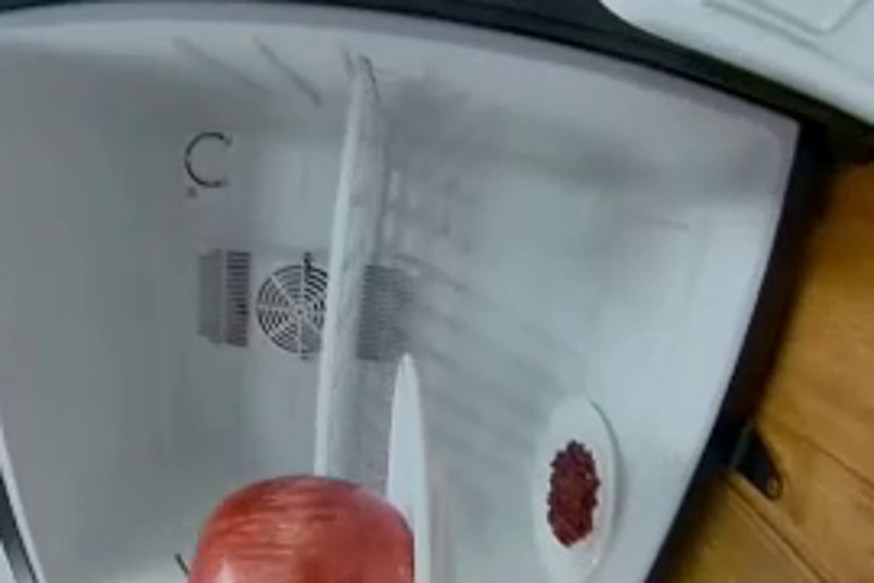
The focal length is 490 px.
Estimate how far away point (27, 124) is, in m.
0.205
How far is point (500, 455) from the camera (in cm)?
49.1
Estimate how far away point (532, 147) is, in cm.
36.7
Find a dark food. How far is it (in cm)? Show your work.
Position in the image: (571, 500)
Edge pixels: (572, 442), (572, 542)
Apparent span = 542 - 442 = 100 px
True span ≈ 8.1 cm
Depth = focal length × true span / apparent span = 490 × 8.1 / 100 = 39.7 cm
